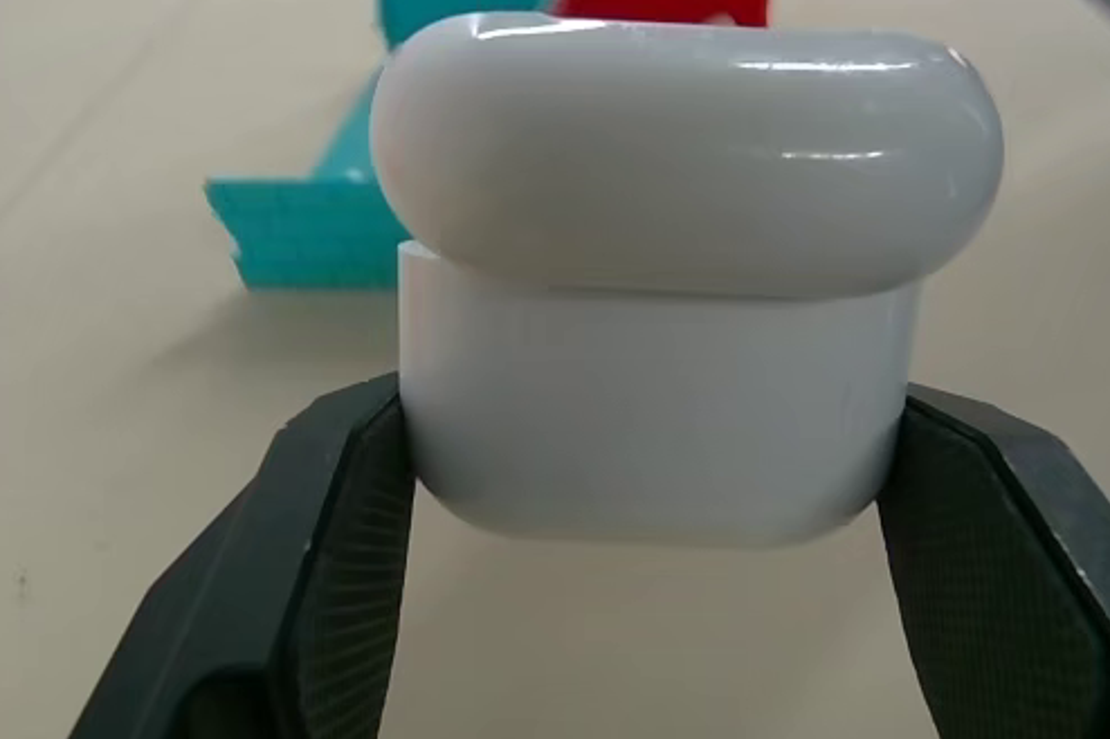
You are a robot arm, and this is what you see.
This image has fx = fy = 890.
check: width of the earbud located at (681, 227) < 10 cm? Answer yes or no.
Yes.
